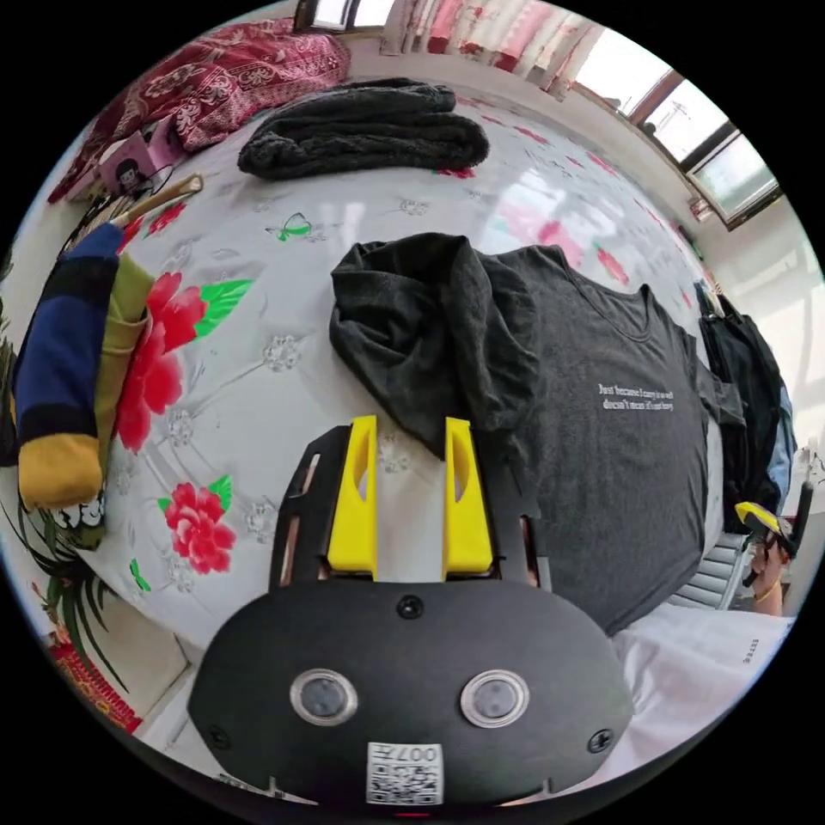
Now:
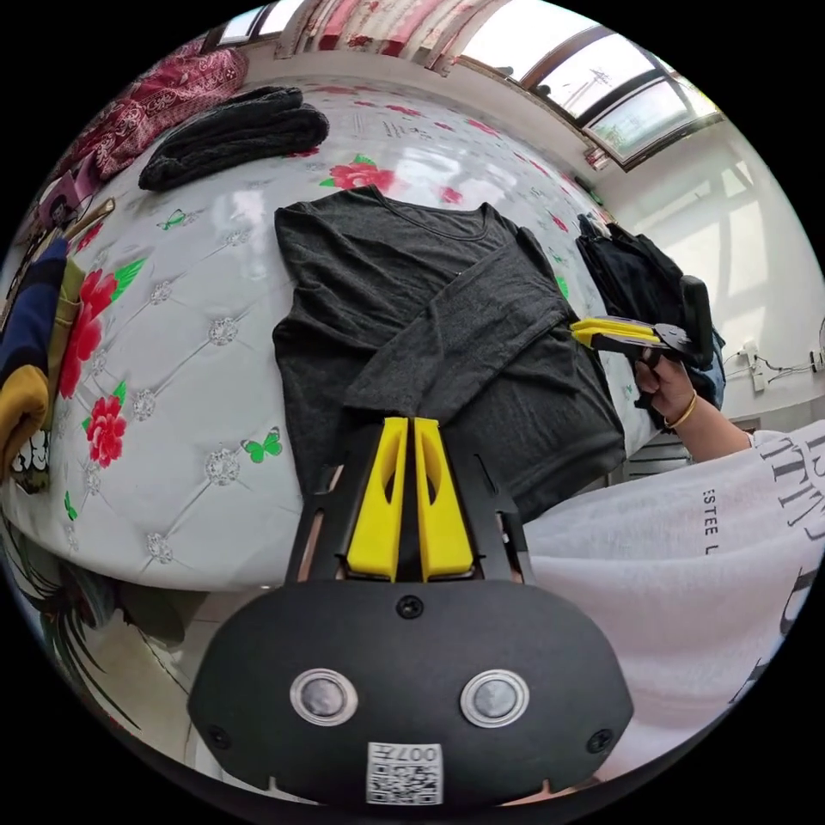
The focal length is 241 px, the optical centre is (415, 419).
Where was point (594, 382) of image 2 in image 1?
[698, 501]
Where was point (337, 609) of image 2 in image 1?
on the gripper
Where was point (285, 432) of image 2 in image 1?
hidden
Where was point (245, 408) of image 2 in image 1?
[423, 558]
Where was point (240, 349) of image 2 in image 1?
[421, 482]
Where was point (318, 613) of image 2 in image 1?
on the gripper
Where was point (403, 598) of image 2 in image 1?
on the gripper
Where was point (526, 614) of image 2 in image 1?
on the gripper
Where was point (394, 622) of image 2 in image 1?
on the gripper
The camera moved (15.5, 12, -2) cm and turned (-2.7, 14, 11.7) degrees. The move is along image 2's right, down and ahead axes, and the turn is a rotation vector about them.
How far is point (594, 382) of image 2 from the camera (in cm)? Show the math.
In image 1: (698, 501)
Lens distortion: too large to triangulate
Depth ≈ 41.6 cm
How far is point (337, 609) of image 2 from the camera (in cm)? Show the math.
In image 1: it moves with the camera, so can't triangulate
Depth ≈ 4.5 cm
